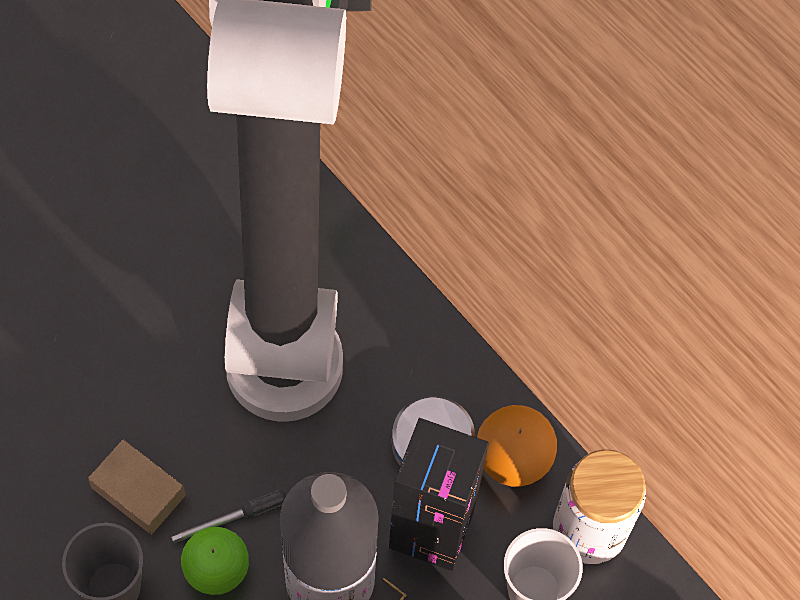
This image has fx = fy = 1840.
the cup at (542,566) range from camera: 1.86m.
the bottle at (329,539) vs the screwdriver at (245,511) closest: The bottle.
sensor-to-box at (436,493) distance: 1.67m.
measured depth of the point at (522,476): 1.85m.
